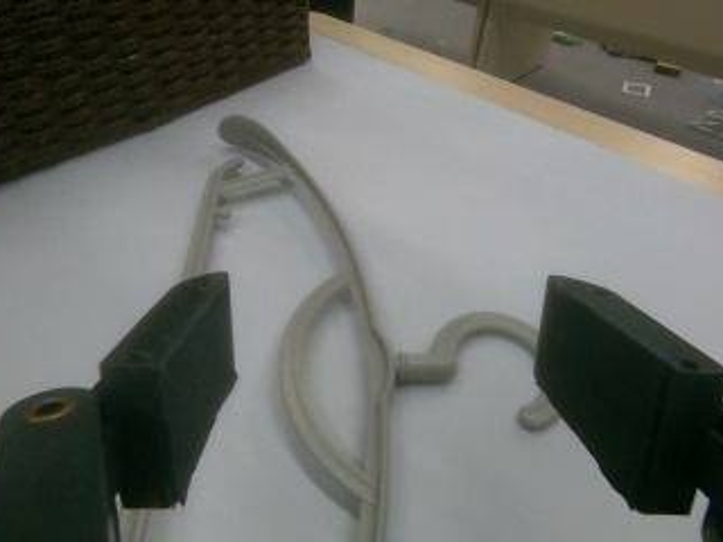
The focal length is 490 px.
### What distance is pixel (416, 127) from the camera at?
39.6 cm

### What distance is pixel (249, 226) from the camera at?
30.0 cm

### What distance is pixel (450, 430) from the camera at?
21.4 cm

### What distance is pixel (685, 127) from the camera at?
175.5 cm

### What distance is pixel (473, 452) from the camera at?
20.7 cm

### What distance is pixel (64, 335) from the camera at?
23.6 cm

